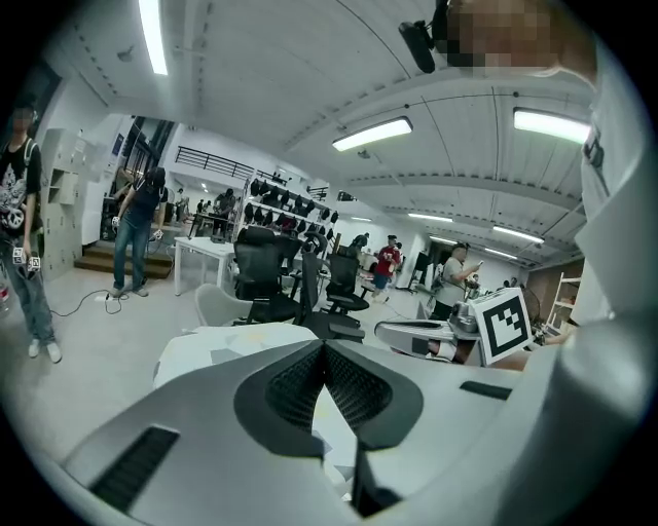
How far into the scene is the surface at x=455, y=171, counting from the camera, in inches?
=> 77.6 in.
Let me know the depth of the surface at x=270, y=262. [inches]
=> 66.6 in.
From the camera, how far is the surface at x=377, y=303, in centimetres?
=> 351.5 cm.
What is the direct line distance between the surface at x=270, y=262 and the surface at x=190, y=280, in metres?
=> 1.646 m.
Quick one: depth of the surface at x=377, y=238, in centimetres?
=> 495.7 cm.
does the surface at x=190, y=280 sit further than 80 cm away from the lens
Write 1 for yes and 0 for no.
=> 1
